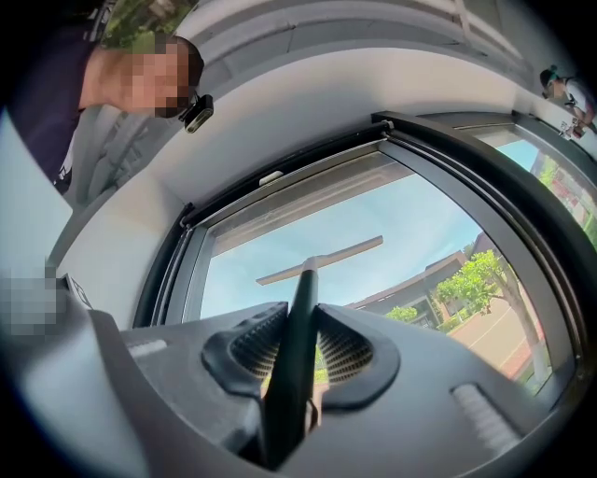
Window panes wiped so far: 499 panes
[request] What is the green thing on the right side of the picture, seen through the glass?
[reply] It is a leafy tree standing outside the window.
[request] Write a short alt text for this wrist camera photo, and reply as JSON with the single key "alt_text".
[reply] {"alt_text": "Fisheye view of a gripper holding a T-shaped tool up to a window, with people nearby and a tree outside"}
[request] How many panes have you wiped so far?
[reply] 499 panes
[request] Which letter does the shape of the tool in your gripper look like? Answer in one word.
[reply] T
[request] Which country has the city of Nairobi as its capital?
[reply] Kenya
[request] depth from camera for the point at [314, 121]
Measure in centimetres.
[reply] 40.6 cm
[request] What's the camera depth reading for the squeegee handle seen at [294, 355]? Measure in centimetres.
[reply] 7.4 cm
